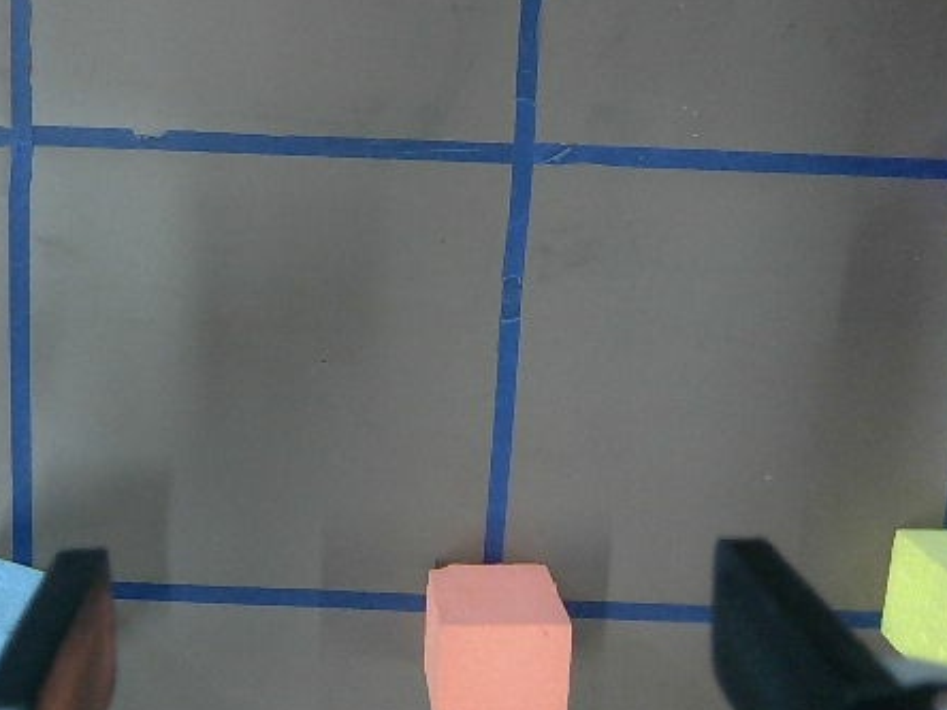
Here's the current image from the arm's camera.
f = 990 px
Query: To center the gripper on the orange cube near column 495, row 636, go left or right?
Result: Right
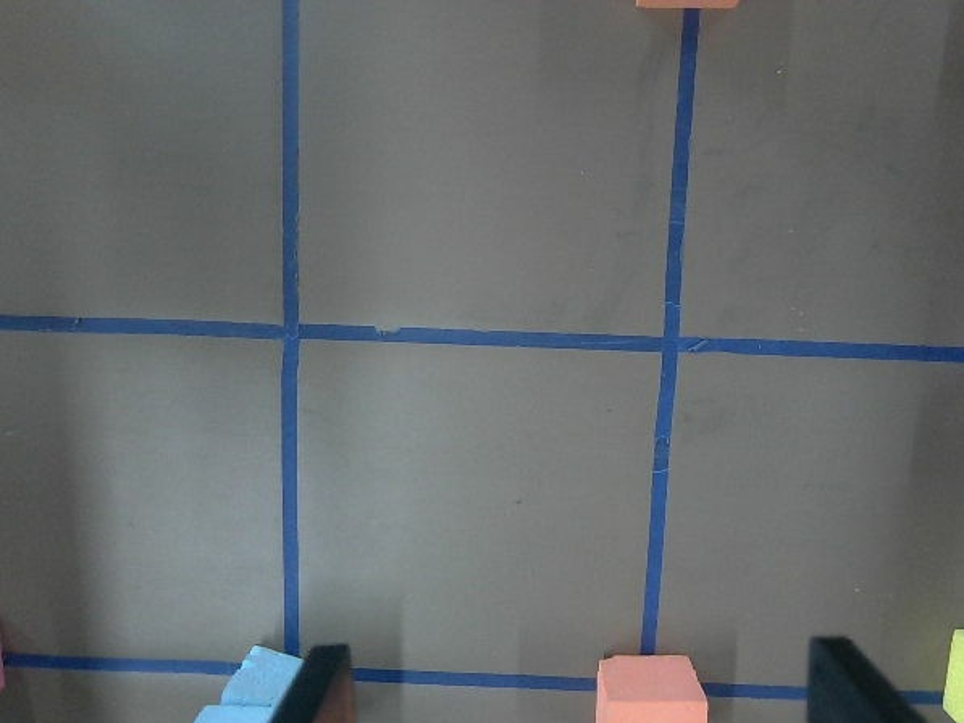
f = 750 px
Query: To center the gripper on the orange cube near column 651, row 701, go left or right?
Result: Right
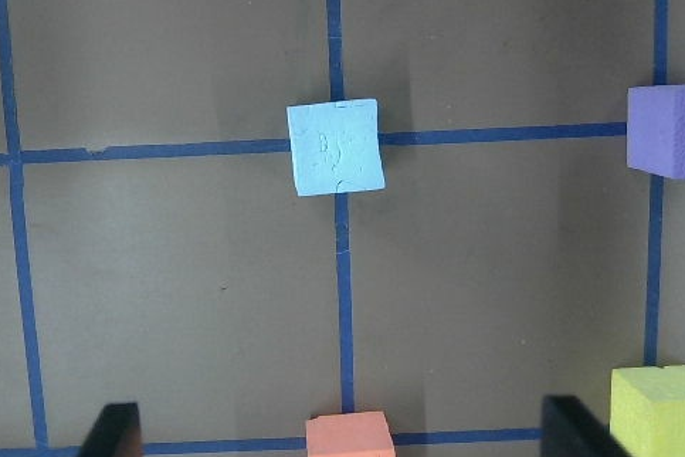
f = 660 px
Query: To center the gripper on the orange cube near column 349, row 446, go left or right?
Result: Right
